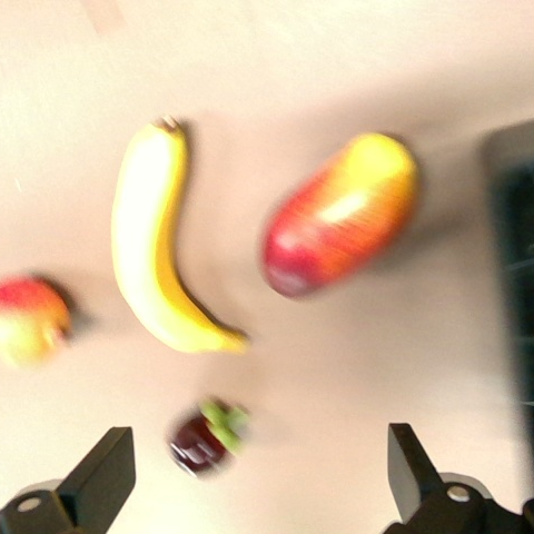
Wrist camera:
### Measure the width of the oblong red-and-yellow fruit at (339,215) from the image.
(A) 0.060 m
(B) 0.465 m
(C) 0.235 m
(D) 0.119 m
A

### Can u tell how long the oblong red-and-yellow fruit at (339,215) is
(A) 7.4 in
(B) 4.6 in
B

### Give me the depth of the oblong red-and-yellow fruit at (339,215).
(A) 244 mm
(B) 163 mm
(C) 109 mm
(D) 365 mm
A

